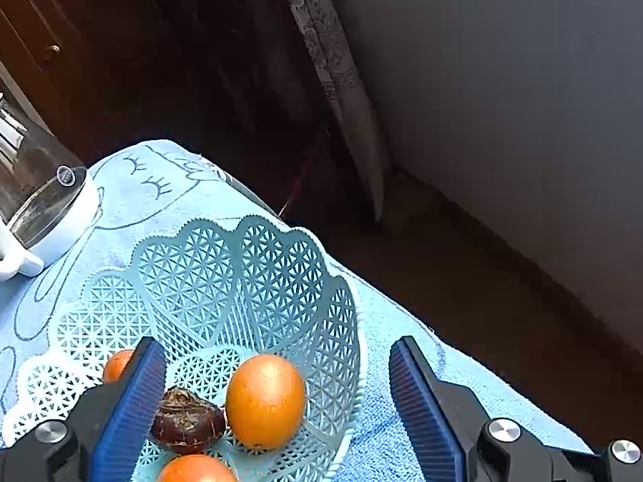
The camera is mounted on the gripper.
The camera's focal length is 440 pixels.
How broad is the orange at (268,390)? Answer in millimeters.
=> 36 mm
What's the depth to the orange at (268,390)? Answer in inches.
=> 7.2 in
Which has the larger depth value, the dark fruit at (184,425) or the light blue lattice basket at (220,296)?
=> the light blue lattice basket
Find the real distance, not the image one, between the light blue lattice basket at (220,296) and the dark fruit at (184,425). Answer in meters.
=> 0.090 m
